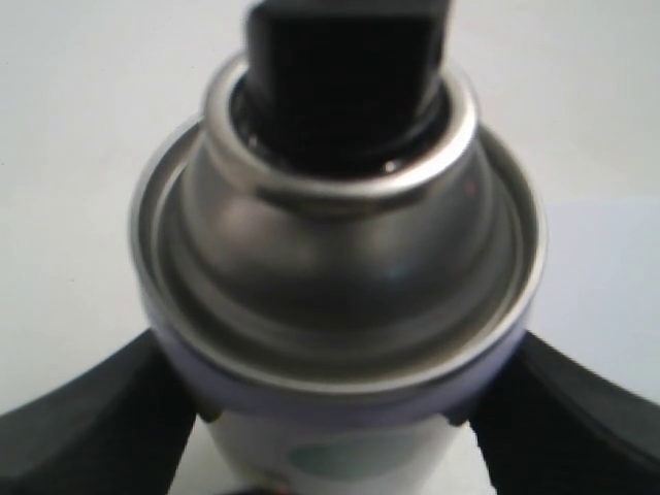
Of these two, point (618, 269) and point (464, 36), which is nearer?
point (618, 269)

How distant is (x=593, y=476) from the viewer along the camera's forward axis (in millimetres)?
71

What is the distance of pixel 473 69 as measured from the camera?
1.149 ft

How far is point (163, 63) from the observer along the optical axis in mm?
326

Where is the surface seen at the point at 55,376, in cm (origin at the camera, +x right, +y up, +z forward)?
(-10.4, -5.8, 19.5)

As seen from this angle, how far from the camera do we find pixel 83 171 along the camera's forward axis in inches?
10.31

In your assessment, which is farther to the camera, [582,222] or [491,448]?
[582,222]

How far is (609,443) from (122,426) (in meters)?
0.07

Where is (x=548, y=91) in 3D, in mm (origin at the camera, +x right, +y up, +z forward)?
(146, 89, 340)

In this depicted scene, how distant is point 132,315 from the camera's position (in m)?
0.21

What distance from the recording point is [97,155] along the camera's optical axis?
27.0 centimetres

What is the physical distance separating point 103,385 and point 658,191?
11.99 inches

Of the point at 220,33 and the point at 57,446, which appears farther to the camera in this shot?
the point at 220,33

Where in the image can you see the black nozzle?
(347, 72)

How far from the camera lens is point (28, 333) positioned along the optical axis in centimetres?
20.5

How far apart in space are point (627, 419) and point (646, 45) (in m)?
0.41

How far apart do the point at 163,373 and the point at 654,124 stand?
345 millimetres

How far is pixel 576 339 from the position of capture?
221 millimetres

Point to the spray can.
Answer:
[340,268]
